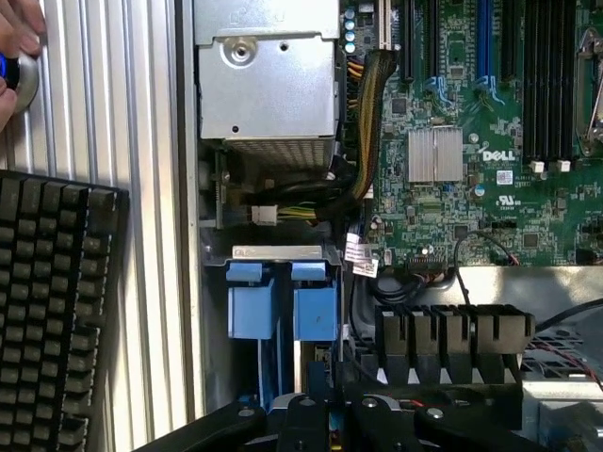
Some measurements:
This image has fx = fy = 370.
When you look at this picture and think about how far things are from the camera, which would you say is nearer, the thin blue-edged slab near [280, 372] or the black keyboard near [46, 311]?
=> the thin blue-edged slab
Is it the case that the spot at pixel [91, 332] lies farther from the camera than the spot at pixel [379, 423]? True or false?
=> true
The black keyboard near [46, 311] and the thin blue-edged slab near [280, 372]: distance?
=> 23.2 centimetres
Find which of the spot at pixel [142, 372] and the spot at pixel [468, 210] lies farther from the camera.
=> the spot at pixel [142, 372]
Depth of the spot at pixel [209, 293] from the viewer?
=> 18.1 centimetres
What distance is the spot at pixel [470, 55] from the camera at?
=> 30.0 centimetres
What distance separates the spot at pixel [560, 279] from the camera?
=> 32.1 centimetres
